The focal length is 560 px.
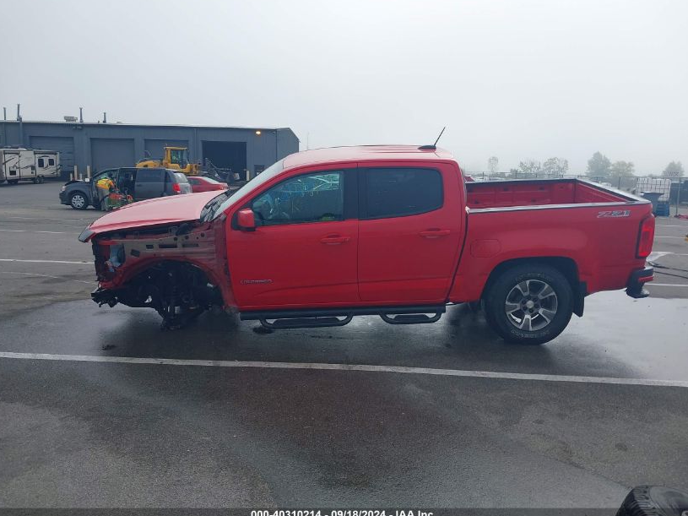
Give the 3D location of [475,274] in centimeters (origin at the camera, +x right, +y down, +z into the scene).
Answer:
(134, 17, 574)

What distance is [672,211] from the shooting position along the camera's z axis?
24779 mm

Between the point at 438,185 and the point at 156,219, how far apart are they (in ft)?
9.47

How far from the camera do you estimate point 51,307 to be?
725 cm

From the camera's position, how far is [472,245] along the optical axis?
565 cm

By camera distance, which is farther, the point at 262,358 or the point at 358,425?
the point at 262,358

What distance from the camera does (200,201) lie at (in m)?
6.73

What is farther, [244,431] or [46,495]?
[244,431]

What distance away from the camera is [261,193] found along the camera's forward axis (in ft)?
18.1

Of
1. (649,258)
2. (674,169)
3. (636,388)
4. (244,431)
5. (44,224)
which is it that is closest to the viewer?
(244,431)

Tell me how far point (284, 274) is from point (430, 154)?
6.42 ft

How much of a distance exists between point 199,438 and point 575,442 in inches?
106

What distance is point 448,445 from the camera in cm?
398

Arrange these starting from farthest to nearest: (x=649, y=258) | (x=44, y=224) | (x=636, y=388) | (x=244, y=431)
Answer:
(x=44, y=224), (x=649, y=258), (x=636, y=388), (x=244, y=431)

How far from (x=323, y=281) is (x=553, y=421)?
2.42m

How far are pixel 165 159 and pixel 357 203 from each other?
31624 millimetres

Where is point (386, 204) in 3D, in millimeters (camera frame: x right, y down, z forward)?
(416, -525, 5558)

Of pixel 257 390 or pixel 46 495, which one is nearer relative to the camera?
pixel 46 495

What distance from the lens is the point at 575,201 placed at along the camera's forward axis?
7338 millimetres

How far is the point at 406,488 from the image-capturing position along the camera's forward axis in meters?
3.47

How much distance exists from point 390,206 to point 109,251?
2.95 meters

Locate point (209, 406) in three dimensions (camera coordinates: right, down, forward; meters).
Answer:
(-1.08, 1.20, 4.56)

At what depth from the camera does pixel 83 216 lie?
18.8 metres
